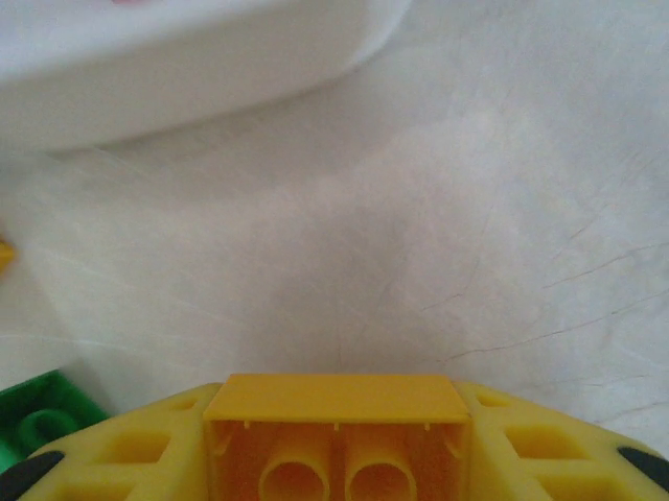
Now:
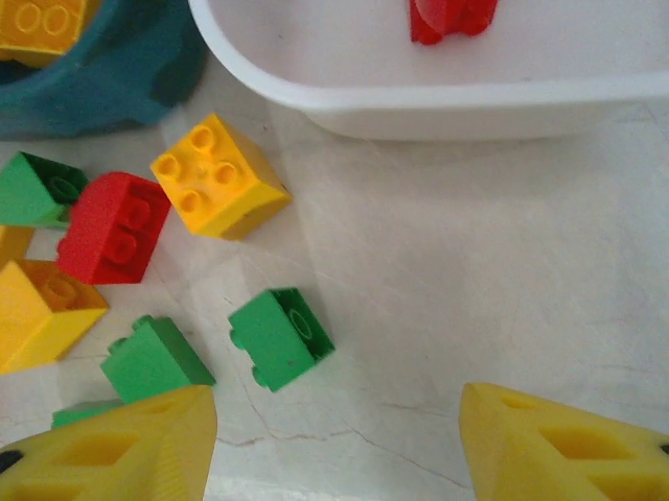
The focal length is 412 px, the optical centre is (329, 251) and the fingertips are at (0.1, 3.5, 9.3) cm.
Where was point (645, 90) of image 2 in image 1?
out of view
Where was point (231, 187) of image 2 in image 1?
out of view
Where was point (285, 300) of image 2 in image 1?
[28, 399]
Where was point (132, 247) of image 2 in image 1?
out of view
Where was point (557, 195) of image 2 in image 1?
[348, 162]
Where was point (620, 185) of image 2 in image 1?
[413, 130]
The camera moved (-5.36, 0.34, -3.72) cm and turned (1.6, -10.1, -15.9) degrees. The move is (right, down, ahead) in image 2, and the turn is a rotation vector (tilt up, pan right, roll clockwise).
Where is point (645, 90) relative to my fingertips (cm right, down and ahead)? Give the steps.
Match in image 1: out of view, so can't triangulate
Depth ≈ 9.0 cm
Right of the camera = (x - centre x) * depth / focal length = (645 - 329) * 9.0 / 412 = 6.9 cm
Down from the camera = (y - centre y) * depth / focal length = (90 - 251) * 9.0 / 412 = -3.5 cm
Offset = (right, down, depth) - fingertips = (6.9, -3.5, 9.0) - (0.1, 3.5, 9.3) = (6.8, -7.0, -0.3) cm
Between the fingers? no
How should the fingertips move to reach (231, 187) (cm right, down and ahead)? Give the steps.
Match in image 1: out of view, so can't triangulate
Depth ≈ 14.0 cm
Right of the camera = (x - centre x) * depth / focal length = (231 - 329) * 14.0 / 412 = -3.3 cm
Down from the camera = (y - centre y) * depth / focal length = (187 - 251) * 14.0 / 412 = -2.2 cm
Offset = (right, down, depth) - fingertips = (-3.3, -2.2, 14.0) - (0.1, 3.5, 9.3) = (-3.4, -5.7, 4.7) cm
Between the fingers? no
